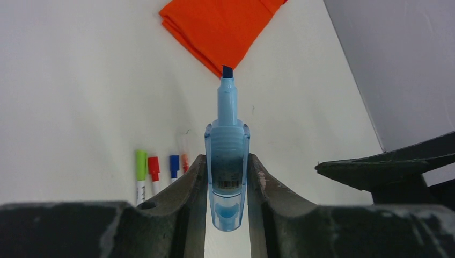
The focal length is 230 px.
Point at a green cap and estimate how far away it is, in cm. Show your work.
Pixel: (141, 154)
Edges: (141, 150), (141, 180)
Size in pixels = 180 - 150 = 30 px
Physical size: about 4.1 cm
Depth = focal length * physical size / size in pixels = 230 * 4.1 / 30 = 31.4 cm
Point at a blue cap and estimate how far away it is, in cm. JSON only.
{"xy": [174, 164], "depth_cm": 33.4}
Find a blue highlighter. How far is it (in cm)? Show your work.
Pixel: (226, 135)
Edges: (205, 148), (248, 148)
Size in pixels = 248 - 205 = 43 px
Physical size: about 2.5 cm
Depth = focal length * physical size / size in pixels = 230 * 2.5 / 43 = 13.4 cm
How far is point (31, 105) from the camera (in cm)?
27.5
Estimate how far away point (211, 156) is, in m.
0.133
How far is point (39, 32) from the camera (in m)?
0.294
